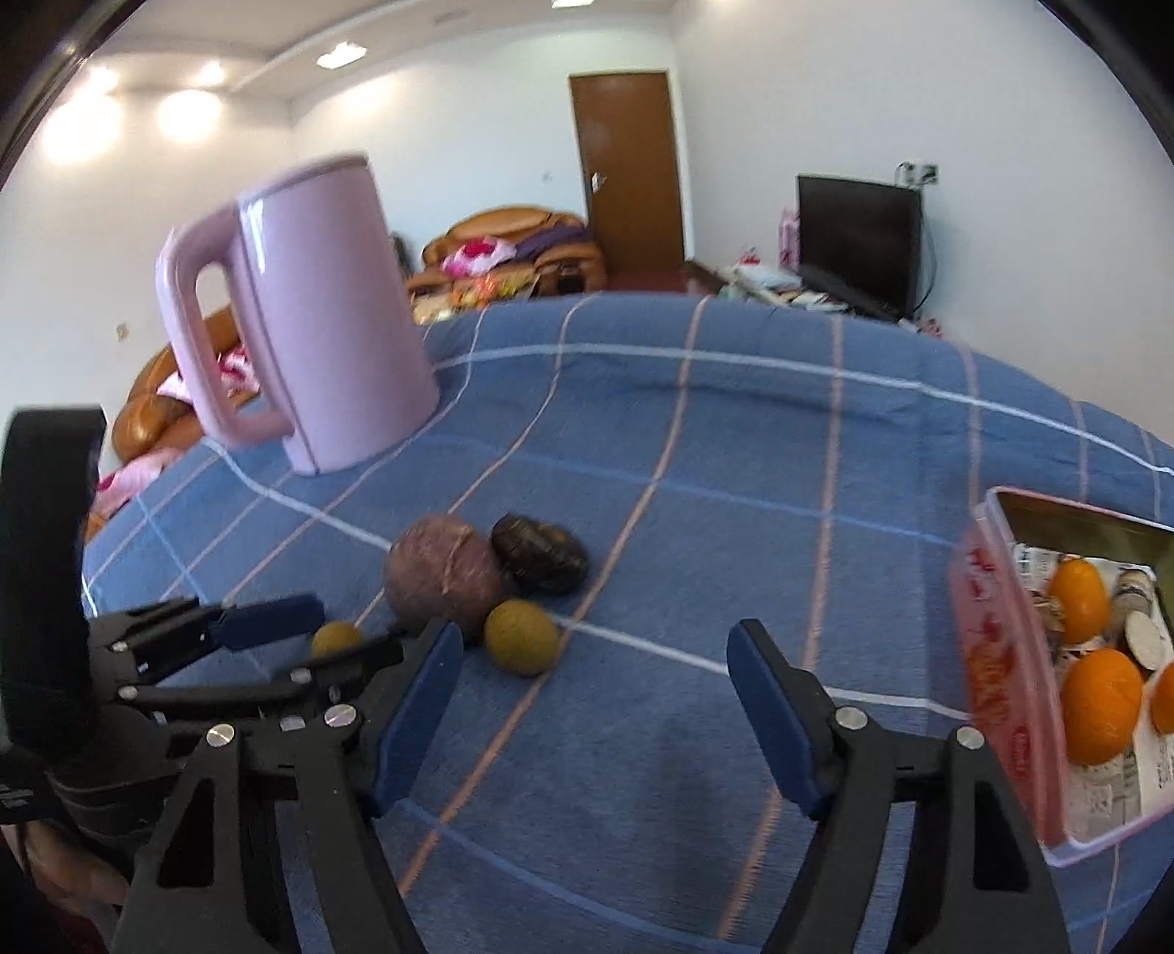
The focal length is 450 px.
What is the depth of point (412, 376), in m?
0.305
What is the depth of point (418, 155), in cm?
291.4
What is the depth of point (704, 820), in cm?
10.7
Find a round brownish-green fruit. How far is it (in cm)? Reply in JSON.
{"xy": [519, 630], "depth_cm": 14.7}
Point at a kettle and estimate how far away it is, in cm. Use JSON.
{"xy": [303, 249], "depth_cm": 19.9}
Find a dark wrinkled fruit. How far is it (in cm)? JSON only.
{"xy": [540, 555], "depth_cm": 16.6}
